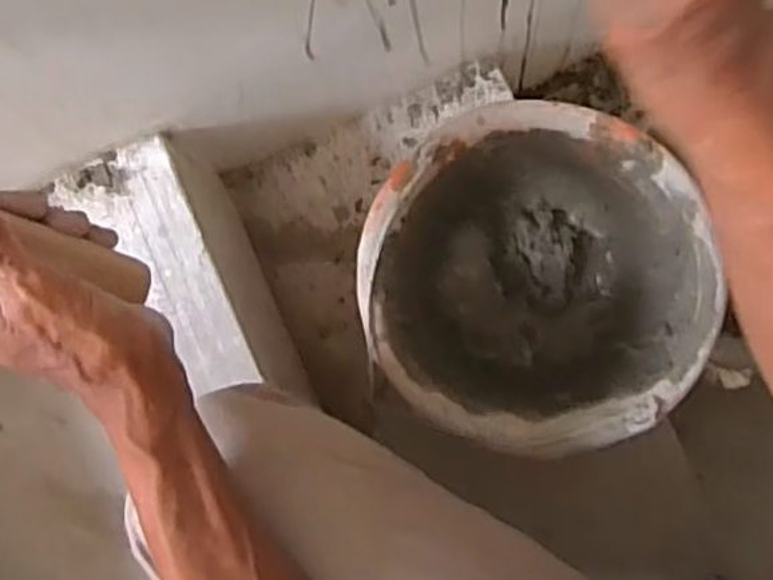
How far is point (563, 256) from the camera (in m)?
0.571
